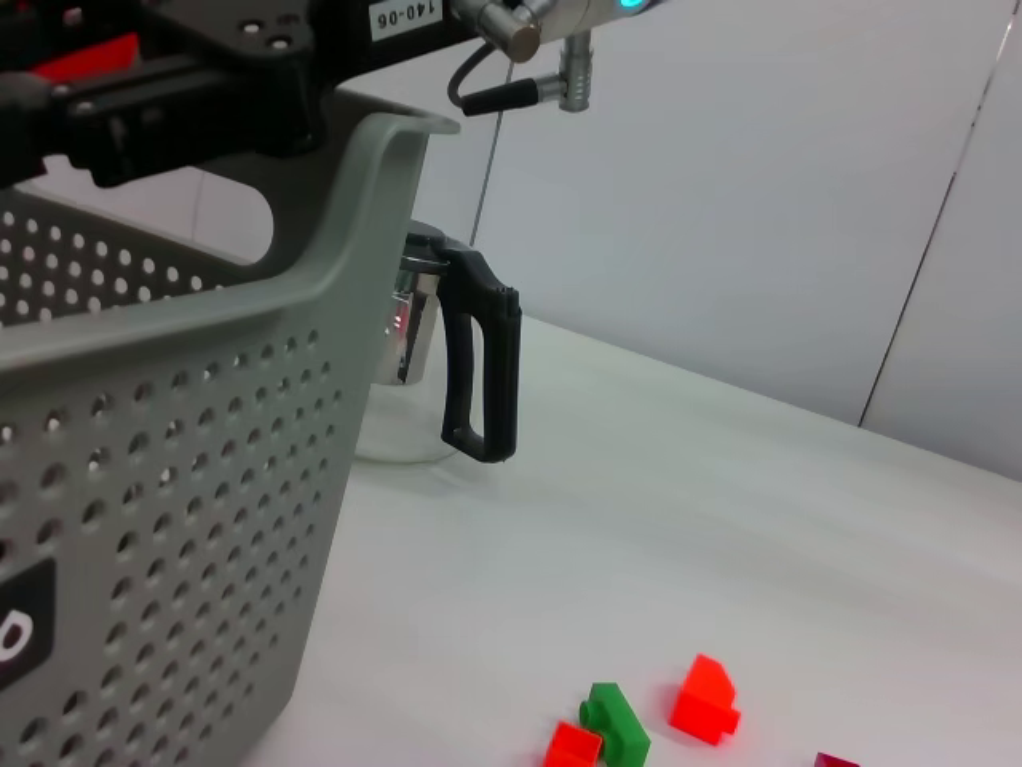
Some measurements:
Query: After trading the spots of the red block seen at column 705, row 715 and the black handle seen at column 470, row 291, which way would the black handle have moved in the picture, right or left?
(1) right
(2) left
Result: 1
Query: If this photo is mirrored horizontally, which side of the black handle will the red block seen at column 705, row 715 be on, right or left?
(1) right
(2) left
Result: 2
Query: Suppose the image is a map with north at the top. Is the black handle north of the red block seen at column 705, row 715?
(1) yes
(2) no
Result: 1
